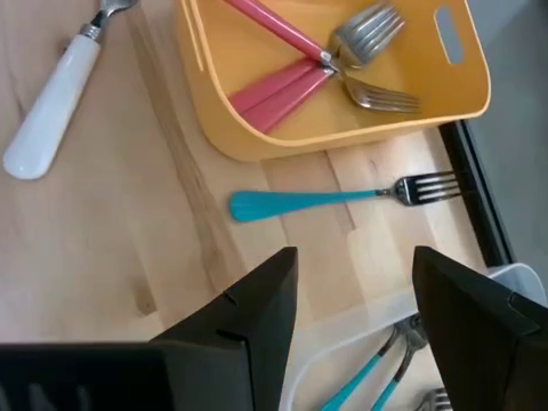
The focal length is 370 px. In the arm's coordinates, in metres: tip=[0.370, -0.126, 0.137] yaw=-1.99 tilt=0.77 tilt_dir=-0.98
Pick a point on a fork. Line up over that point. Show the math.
Fork: pixel (424, 188)
Spot straight below the gripper: (242, 288)
Error right in the picture ≈ 0.151 m
Error up in the picture ≈ 0.087 m
Picture right, in the arm's axes = (cos(yaw), sin(yaw)) = (cos(-1.99), sin(-1.99)) = (-0.407, -0.913)
Picture up, in the arm's axes = (-sin(yaw), cos(yaw)) = (0.913, -0.407)
Move = error right × picture right + error up × picture up = 0.151 × (-0.407, -0.913) + 0.087 × (0.913, -0.407) = (0.018, -0.173) m
Target = tip + move = (0.370, -0.126) + (0.018, -0.173) = (0.388, -0.299) m
Distance to move = √(0.018² + (-0.173)²) = 0.174 m
Lined up before the move (within 0.02 m)? 0.174 ≥ 0.02, so no
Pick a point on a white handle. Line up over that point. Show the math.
White handle: pixel (30, 153)
Spot straight below the gripper: (242, 288)
Error right in the picture ≈ -0.115 m
Error up in the picture ≈ 0.062 m
Picture right, in the arm's axes = (cos(yaw), sin(yaw)) = (cos(-1.99), sin(-1.99)) = (-0.407, -0.913)
Picture up, in the arm's axes = (-sin(yaw), cos(yaw)) = (0.913, -0.407)
Move = error right × picture right + error up × picture up = -0.115 × (-0.407, -0.913) + 0.062 × (0.913, -0.407) = (0.103, 0.080) m
Target = tip + move = (0.370, -0.126) + (0.103, 0.080) = (0.473, -0.046) m
Distance to move = √(0.103² + 0.080²) = 0.130 m
Lined up before the move (within 0.02 m)? 0.130 ≥ 0.02, so no
